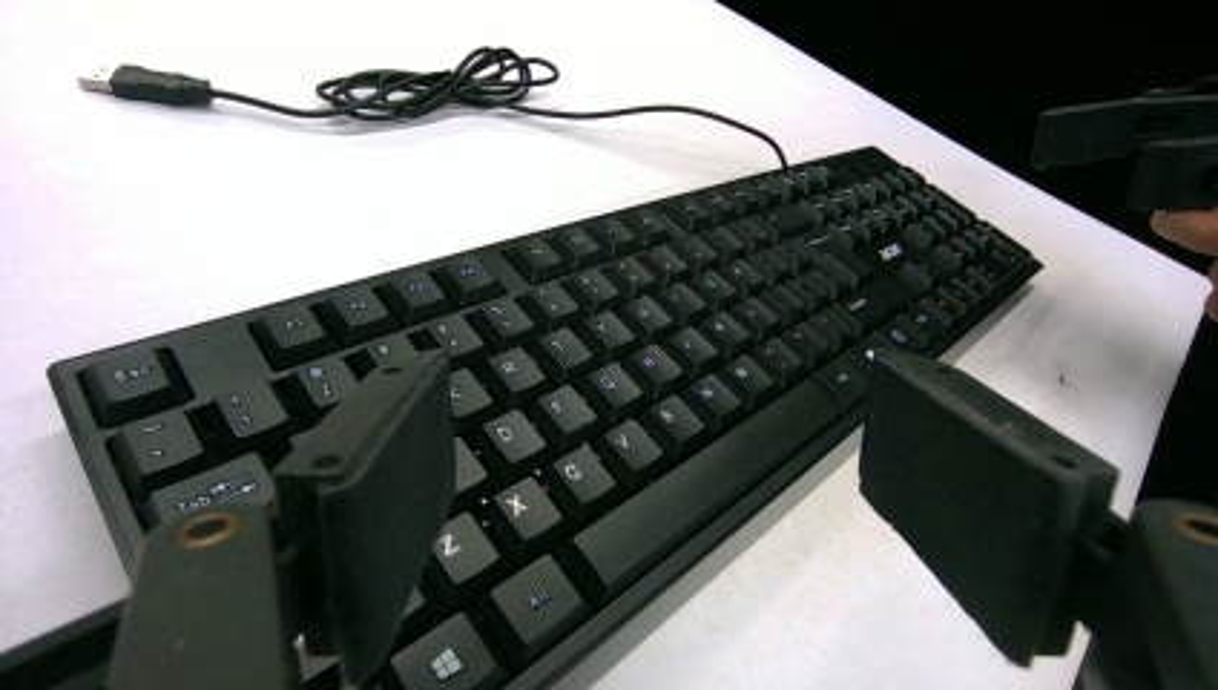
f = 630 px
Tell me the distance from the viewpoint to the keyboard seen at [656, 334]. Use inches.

8.5

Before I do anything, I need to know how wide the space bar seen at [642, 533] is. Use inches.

0.6

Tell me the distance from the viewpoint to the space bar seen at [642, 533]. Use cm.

16.2

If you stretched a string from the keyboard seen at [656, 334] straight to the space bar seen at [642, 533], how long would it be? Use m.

0.076

